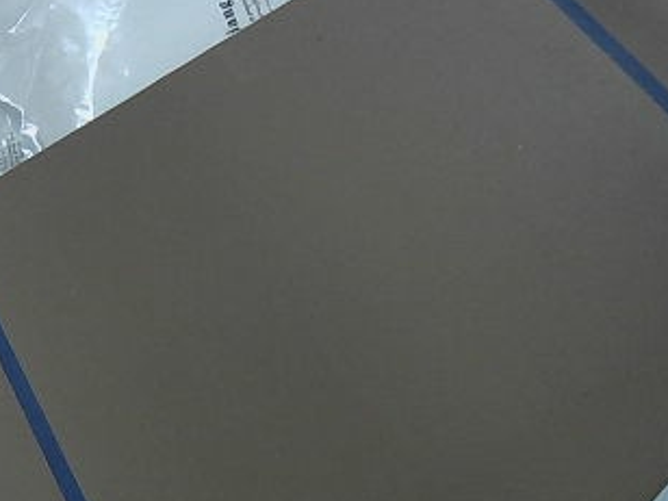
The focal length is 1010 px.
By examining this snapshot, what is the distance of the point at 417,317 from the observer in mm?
559

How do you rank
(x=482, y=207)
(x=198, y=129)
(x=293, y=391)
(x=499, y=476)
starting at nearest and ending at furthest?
1. (x=499, y=476)
2. (x=293, y=391)
3. (x=482, y=207)
4. (x=198, y=129)

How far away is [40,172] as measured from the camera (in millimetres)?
640

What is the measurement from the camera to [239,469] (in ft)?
1.75

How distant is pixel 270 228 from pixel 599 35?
23.0 cm

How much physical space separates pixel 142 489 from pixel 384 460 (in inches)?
5.20

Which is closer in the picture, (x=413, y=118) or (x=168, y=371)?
(x=168, y=371)

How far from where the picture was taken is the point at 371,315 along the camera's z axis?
22.18 inches

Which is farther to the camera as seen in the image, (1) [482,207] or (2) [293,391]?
(1) [482,207]

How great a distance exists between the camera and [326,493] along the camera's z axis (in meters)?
0.52

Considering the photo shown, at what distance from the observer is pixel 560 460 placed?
0.51m

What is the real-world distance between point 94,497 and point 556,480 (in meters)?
0.24

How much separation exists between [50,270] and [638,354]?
0.34 m

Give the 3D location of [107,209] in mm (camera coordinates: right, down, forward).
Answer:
(-141, -26, 620)

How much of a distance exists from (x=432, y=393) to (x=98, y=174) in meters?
0.26

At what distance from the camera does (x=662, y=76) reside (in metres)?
0.61

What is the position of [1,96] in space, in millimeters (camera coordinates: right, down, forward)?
(-253, -117, 758)

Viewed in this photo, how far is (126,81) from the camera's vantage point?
786 mm

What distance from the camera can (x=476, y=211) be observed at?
0.58 metres

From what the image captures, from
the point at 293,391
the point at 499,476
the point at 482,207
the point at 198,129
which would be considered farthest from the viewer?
the point at 198,129

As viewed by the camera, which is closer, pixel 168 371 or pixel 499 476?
pixel 499 476

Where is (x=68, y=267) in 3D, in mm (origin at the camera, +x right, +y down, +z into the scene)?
(-162, 10, 604)

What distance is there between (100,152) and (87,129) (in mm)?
22
